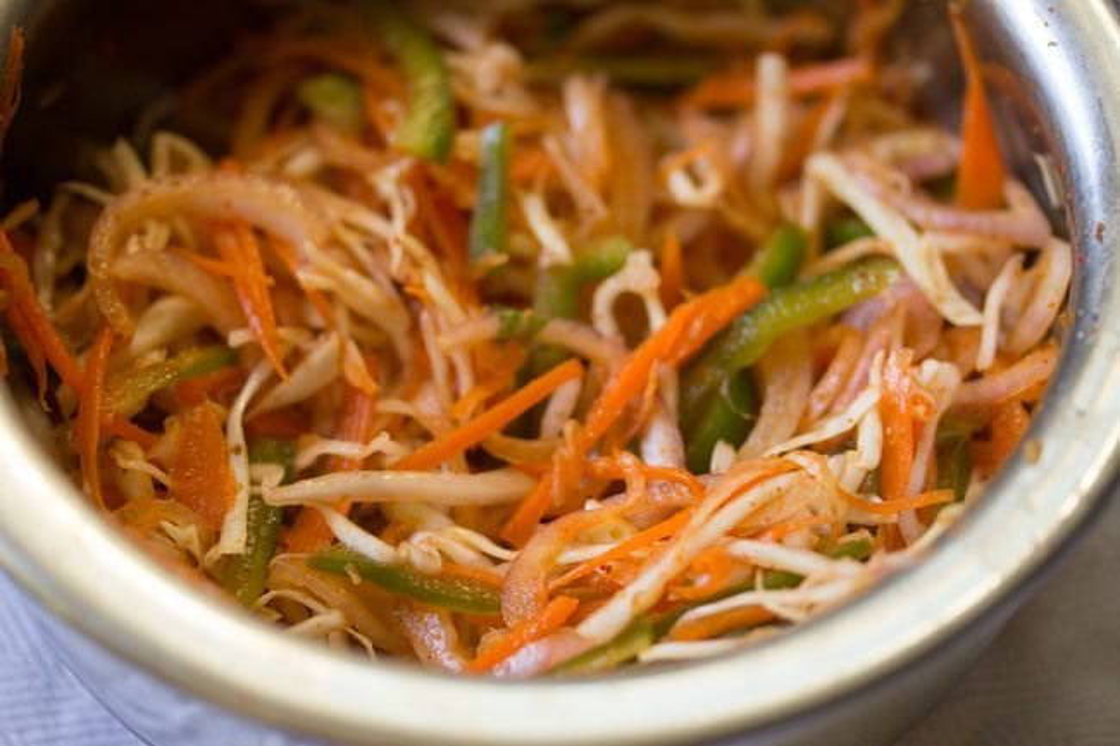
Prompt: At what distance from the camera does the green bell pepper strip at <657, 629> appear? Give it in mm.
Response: ~281 mm

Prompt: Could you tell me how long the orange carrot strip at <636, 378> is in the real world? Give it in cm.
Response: ~5.7 cm

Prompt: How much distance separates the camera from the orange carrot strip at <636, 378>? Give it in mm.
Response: ~322 mm

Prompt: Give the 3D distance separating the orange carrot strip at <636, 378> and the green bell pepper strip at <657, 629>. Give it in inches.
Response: ~2.2 in

